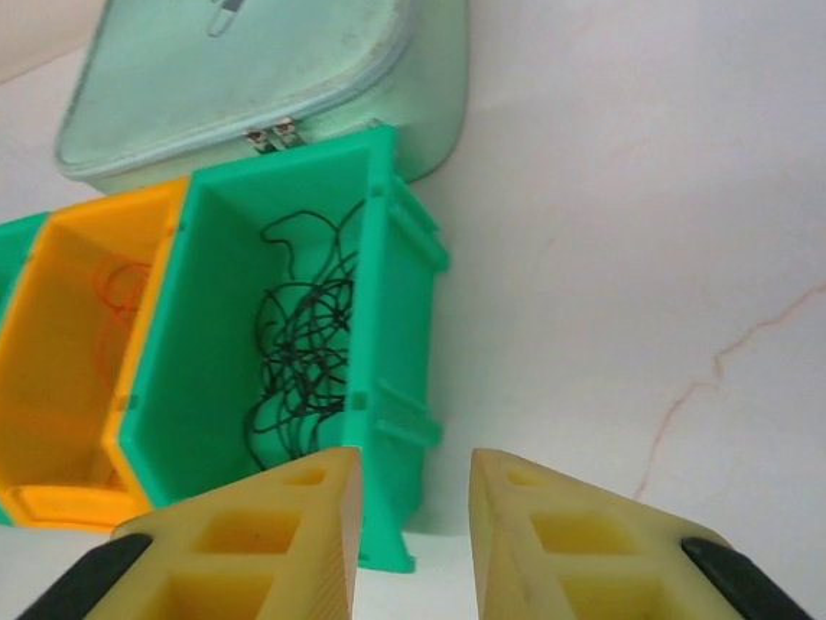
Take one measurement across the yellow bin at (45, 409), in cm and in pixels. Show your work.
Actual size ~ 18.0 cm
Edge pixels: (47, 526), (83, 204)
Size in the image = sqrt((83 - 47)**2 + (526 - 204)**2) = 324 px
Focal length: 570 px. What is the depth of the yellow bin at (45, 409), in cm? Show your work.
Depth = focal length * actual size / size in the image = 570 * 18.0 / 324 = 31.7 cm
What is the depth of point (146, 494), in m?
0.252
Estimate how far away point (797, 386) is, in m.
0.212
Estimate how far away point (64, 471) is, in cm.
33.3
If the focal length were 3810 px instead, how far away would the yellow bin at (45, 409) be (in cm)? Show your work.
Depth = focal length * actual size / size in the image = 3810 * 18.0 / 324 = 211.7 cm
